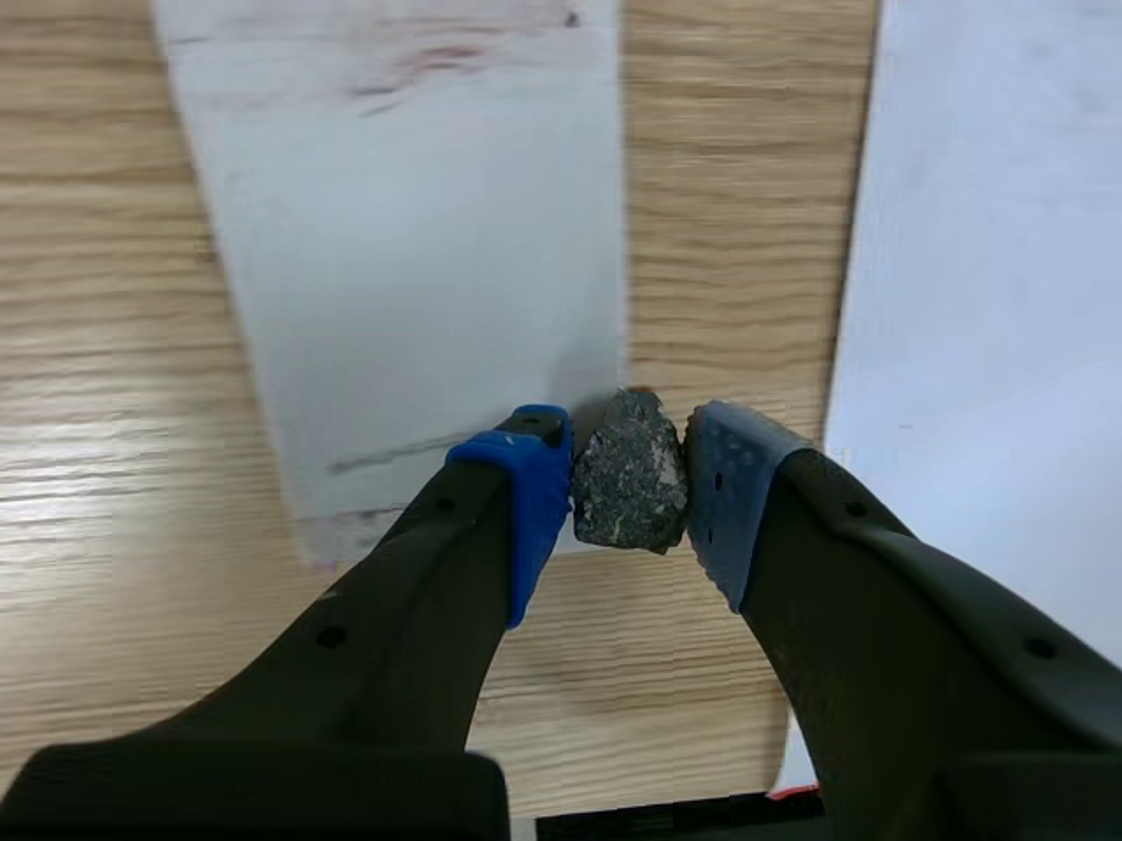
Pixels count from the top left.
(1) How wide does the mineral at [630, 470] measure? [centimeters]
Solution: I'd put it at 2.1 cm.
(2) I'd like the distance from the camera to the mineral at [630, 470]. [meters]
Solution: Somewhere near 0.127 m.
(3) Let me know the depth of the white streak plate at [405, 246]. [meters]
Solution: It's 0.103 m away.
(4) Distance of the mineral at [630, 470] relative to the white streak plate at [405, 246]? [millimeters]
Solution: That's roughly 55 mm.
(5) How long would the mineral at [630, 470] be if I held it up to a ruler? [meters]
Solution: About 0.031 m.
